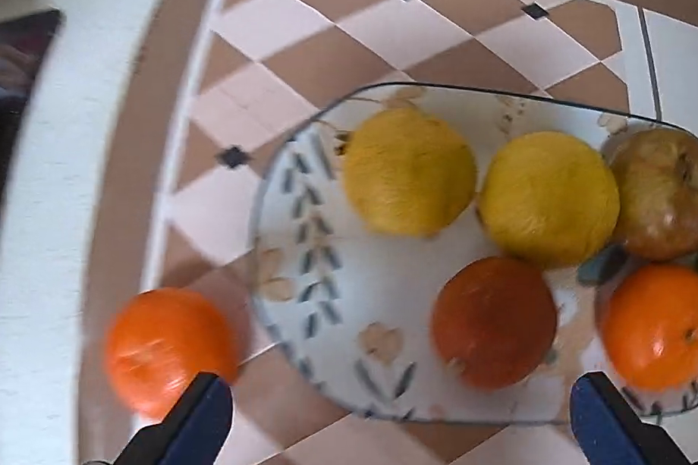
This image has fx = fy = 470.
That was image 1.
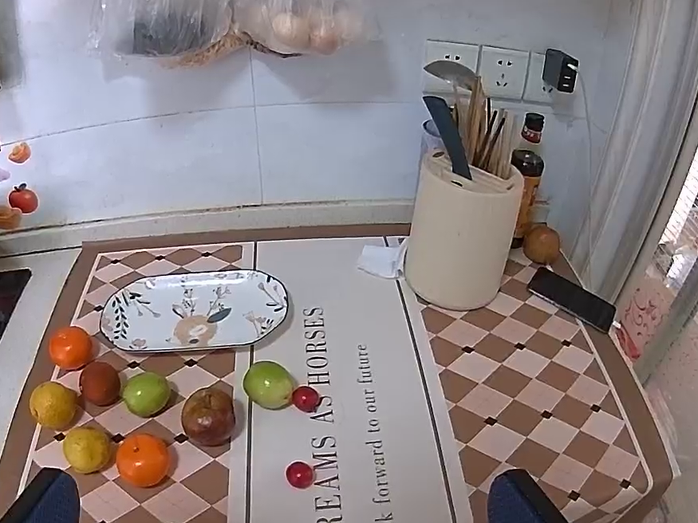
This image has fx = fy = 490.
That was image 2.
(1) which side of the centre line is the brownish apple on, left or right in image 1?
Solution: Right.
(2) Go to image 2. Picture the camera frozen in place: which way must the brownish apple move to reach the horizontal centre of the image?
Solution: Right.
